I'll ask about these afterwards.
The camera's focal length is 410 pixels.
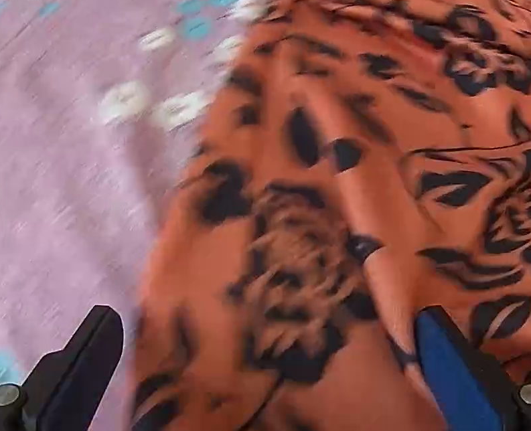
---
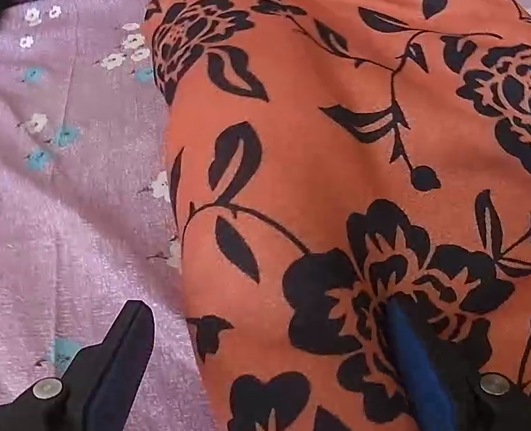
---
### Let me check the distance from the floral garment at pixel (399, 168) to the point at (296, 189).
My estimate is 4.8cm.

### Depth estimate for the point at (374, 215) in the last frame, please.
Close to 12.1cm.

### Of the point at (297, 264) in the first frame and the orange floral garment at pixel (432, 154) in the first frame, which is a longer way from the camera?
My answer is the orange floral garment at pixel (432, 154) in the first frame.

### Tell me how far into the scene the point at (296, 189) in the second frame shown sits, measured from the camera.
10.3cm from the camera.

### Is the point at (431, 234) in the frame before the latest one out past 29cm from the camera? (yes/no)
No.

